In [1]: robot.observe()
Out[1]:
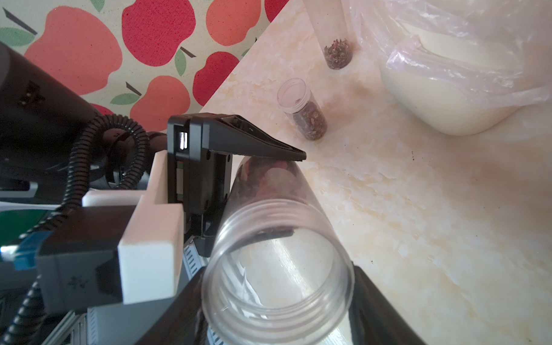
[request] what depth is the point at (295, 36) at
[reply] 51.6 centimetres
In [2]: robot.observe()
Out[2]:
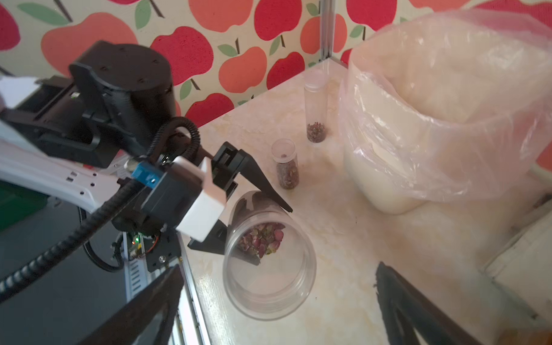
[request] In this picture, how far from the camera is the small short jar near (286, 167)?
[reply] 43.9 centimetres
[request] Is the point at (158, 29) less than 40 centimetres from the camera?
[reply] No
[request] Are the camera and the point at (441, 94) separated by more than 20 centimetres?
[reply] Yes
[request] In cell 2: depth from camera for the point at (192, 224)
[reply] 14.3 centimetres
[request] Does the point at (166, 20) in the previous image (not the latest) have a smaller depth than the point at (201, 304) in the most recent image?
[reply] No
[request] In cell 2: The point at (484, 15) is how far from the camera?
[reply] 29.3 centimetres
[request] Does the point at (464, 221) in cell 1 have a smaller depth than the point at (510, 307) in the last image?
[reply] Yes
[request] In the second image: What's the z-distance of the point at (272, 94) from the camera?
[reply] 72.0 centimetres
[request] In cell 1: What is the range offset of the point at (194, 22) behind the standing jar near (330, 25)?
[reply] 18.4 centimetres
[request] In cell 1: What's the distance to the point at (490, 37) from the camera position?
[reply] 11.6 centimetres
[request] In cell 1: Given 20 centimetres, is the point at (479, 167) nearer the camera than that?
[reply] No
